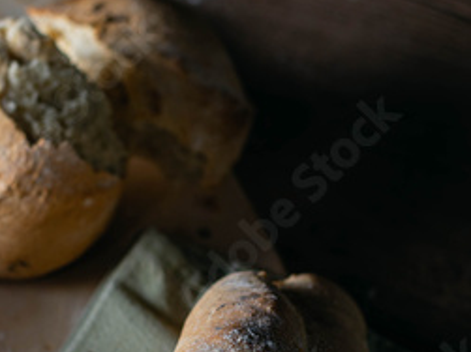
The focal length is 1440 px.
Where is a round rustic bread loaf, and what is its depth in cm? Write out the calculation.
Pixel: (21, 160)
Edge pixels: (10, 278), (32, 25)
Apparent size = sqrt((32 - 10)^2 + (278 - 25)^2) = 254 px
Actual size: about 10.2 cm
Distance = focal length * actual size / apparent size = 1440 * 10.2 / 254 = 57.8 cm
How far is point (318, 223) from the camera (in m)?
0.65
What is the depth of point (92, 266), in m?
0.62
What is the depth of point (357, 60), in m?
0.71
